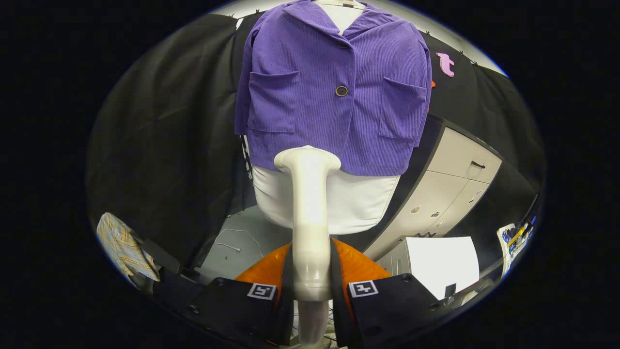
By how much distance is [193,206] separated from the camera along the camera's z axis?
806 millimetres

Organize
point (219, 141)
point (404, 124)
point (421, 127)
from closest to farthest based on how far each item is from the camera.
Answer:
1. point (404, 124)
2. point (421, 127)
3. point (219, 141)

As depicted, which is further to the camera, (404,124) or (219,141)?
(219,141)

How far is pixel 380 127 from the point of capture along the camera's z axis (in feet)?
0.914

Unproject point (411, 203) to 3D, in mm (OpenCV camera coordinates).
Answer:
(333, 88, 466)

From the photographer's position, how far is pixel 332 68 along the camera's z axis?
8.74 inches

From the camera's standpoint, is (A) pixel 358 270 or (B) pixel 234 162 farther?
(B) pixel 234 162

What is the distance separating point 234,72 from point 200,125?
1.520 ft

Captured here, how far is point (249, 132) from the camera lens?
0.315 metres

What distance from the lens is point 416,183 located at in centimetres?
40.6

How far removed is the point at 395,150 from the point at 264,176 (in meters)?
0.299

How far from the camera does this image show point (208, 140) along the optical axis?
79.5 centimetres

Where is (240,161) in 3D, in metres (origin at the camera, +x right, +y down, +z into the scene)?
(-0.585, -0.180, 1.147)

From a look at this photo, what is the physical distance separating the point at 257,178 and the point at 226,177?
0.876 metres

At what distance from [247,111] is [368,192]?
1.228ft

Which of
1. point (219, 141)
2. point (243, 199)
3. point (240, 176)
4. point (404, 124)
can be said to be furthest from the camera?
point (243, 199)

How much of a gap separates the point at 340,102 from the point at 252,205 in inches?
56.19

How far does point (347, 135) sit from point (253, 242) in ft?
4.143

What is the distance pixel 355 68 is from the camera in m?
0.212

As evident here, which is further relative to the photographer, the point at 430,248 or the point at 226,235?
the point at 226,235

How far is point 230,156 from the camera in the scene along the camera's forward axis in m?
1.024

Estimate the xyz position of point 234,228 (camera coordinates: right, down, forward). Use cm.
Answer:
(-70.6, 47.8, 122.6)

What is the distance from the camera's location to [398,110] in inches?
10.08
